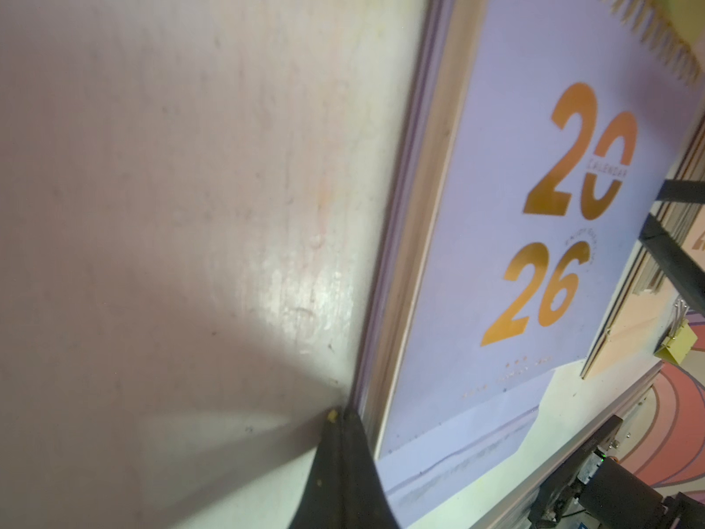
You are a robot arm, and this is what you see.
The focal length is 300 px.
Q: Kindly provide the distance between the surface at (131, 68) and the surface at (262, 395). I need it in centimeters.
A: Approx. 6.9 cm
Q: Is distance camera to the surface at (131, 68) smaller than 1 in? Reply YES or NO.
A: NO
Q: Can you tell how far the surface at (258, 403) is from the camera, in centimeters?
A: Approx. 7.7 cm
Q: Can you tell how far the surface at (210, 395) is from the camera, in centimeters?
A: Approx. 6.8 cm
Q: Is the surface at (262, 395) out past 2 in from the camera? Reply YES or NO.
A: YES
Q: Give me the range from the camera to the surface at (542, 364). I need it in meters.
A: Approx. 0.150 m
